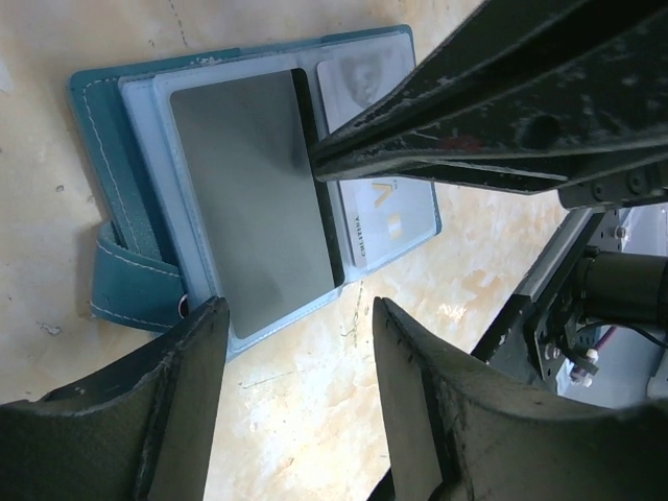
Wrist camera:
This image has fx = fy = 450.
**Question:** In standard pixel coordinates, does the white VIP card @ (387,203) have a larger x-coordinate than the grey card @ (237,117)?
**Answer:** yes

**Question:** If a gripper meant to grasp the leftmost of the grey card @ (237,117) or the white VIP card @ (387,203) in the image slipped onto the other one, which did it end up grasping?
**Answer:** the white VIP card

